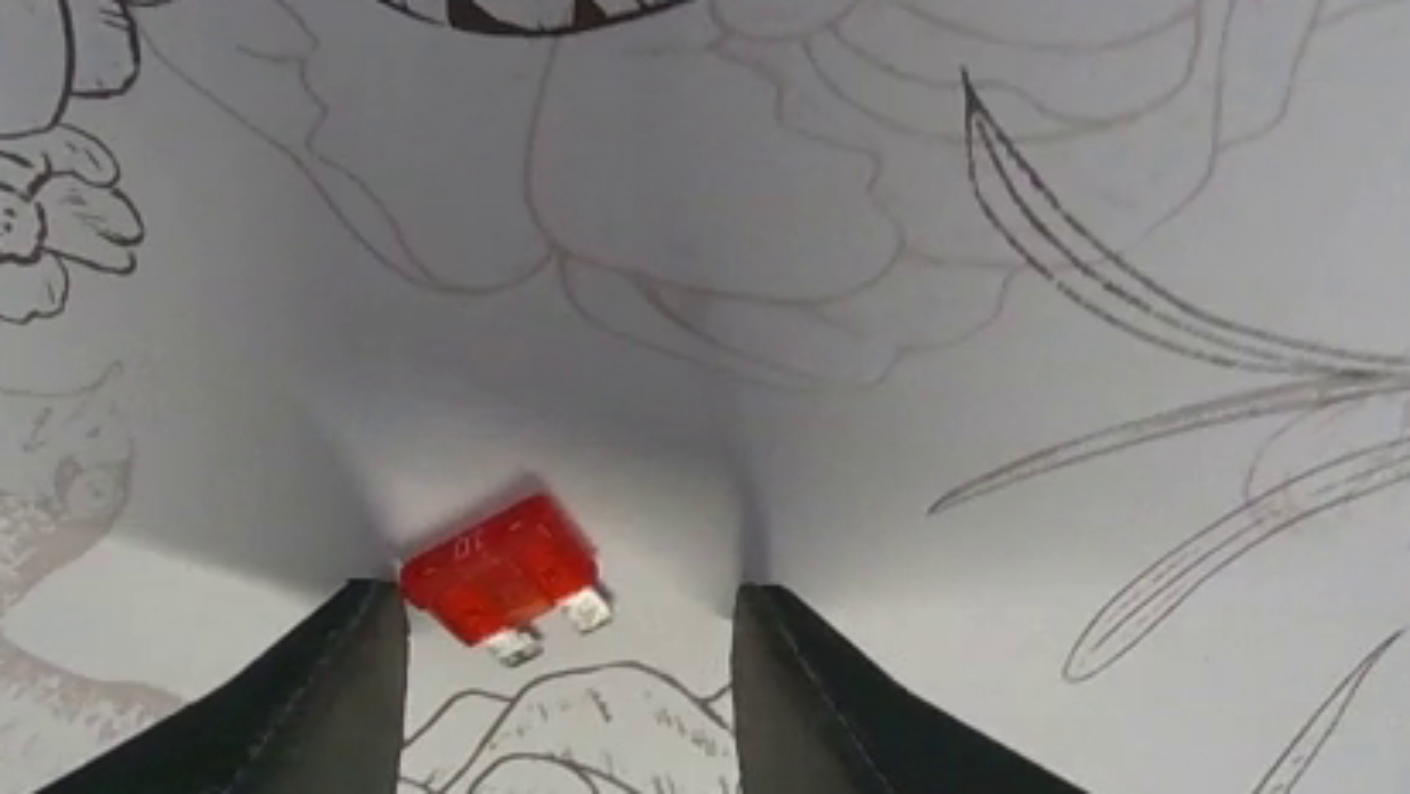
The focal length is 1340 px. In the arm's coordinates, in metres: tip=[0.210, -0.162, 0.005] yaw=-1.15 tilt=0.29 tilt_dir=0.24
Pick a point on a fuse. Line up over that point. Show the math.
Fuse: at (521, 562)
Spot straight below the gripper: (523, 603)
Error right in the picture ≈ 0.001 m
Error up in the picture ≈ 0.006 m
Picture right, in the arm's axes = (cos(yaw), sin(yaw)) = (cos(-1.15), sin(-1.15)) = (0.408, -0.913)
Picture up, in the arm's axes = (-sin(yaw), cos(yaw)) = (0.913, 0.408)
Move = error right × picture right + error up × picture up = 0.001 × (0.408, -0.913) + 0.006 × (0.913, 0.408) = (0.006, 0.002) m
Target = tip + move = (0.210, -0.162) + (0.006, 0.002) = (0.216, -0.160) m
Length of the move = √(0.006² + 0.002²) = 0.006 m
Lined up to begin with (within 0.02 m)? 0.006 < 0.02, so yes
